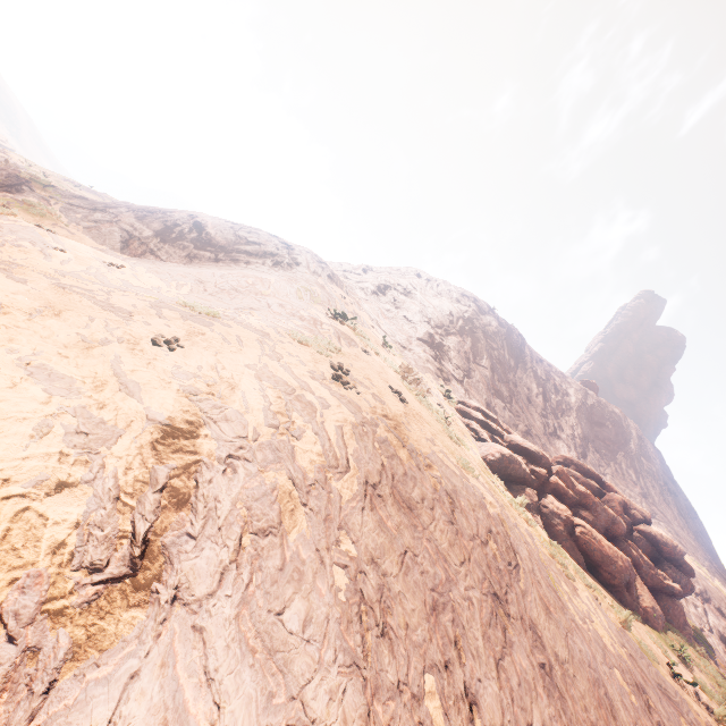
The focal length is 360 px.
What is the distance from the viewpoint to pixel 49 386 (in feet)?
10.8

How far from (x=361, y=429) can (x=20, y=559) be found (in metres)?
4.98

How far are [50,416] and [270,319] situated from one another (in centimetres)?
848

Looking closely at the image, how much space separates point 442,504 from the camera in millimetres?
6727

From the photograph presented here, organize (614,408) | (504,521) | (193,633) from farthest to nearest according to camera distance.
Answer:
1. (614,408)
2. (504,521)
3. (193,633)

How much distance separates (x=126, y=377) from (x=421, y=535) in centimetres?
470

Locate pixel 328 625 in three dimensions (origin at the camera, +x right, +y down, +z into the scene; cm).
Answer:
(-35, 264, 365)

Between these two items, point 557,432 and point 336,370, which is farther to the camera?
point 557,432

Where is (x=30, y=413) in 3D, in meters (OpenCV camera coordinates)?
(-2.68, 0.41, 2.92)

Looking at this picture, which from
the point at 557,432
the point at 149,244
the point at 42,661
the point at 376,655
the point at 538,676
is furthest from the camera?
the point at 557,432

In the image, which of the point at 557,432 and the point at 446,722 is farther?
the point at 557,432

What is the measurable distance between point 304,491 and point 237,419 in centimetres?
127

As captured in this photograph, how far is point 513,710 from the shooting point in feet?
15.7

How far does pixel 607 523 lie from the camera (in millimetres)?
15359

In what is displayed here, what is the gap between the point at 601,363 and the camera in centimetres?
6981

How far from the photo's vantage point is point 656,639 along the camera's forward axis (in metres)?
12.8

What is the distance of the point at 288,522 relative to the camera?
413cm

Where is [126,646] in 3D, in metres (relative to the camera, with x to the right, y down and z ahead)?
(-1.56, 1.87, 2.39)

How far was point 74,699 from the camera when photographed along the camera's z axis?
2.08 m

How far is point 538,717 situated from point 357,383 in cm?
640

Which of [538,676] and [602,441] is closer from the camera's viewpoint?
[538,676]

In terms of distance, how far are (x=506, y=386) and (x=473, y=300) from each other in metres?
9.87

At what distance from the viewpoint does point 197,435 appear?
13.2ft
